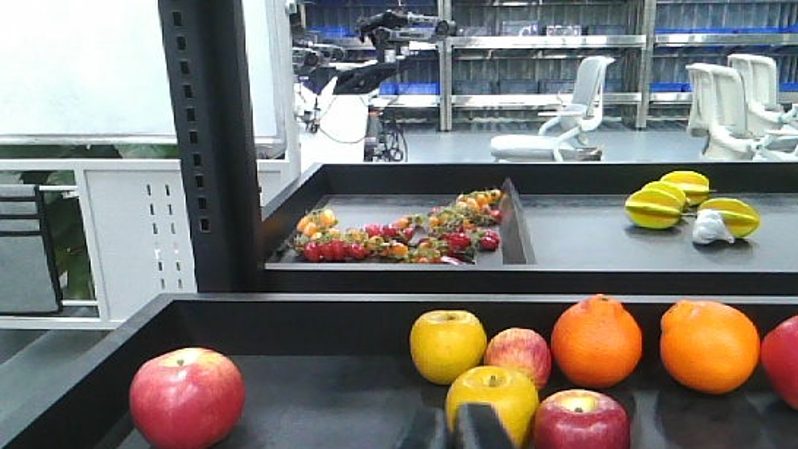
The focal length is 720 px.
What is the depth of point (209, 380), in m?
0.624
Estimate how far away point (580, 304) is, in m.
0.761
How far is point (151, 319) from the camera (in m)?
0.776
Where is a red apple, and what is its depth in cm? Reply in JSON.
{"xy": [579, 427], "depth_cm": 56.9}
